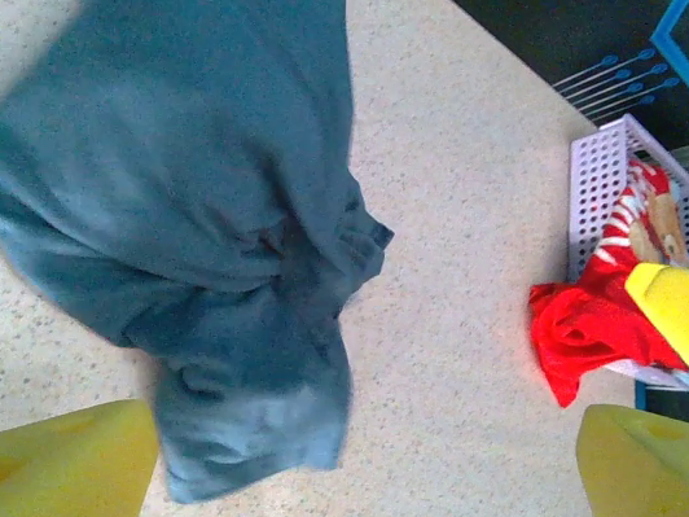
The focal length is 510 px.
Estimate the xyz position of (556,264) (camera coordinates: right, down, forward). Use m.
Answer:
(0.276, 0.008, 0.648)

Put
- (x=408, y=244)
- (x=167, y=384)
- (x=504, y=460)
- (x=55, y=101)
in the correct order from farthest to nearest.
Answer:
1. (x=504, y=460)
2. (x=408, y=244)
3. (x=167, y=384)
4. (x=55, y=101)

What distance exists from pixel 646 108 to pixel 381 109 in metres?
0.473

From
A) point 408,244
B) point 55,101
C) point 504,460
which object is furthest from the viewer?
point 504,460

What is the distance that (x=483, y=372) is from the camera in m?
0.531

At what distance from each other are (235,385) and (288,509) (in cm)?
12.9

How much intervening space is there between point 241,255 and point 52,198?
116 millimetres

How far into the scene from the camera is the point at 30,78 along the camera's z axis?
30.6 cm

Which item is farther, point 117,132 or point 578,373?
point 578,373

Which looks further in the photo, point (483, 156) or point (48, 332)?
point (483, 156)

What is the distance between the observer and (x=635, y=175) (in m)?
0.656

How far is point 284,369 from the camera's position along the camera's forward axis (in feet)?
1.095

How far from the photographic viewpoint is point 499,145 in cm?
60.9

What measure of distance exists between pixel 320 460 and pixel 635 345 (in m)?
0.380

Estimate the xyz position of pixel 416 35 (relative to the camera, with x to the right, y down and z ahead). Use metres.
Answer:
(0.079, -0.245, 0.543)

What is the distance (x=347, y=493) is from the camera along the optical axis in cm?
41.0

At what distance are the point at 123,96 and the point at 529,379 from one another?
1.650 feet

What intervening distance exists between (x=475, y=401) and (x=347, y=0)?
1.386 ft

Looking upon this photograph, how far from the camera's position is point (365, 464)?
16.71 inches

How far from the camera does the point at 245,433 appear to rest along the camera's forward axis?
0.333 meters

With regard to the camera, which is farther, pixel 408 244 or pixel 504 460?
pixel 504 460

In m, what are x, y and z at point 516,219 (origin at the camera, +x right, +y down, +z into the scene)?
(0.210, -0.047, 0.608)

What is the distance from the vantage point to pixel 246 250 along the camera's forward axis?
34.7 centimetres
